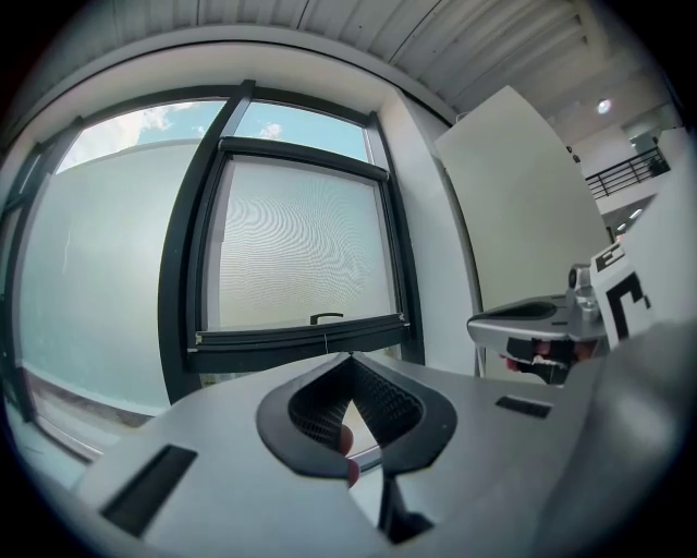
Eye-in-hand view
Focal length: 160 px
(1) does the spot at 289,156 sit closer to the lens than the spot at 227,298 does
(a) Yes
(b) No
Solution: b
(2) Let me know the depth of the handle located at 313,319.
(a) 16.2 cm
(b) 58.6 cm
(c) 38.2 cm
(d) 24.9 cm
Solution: b
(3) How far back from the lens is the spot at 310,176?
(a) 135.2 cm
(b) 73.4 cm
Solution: b
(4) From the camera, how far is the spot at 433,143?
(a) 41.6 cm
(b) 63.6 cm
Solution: b
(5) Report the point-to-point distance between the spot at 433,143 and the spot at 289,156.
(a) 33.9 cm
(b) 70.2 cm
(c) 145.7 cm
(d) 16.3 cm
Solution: b
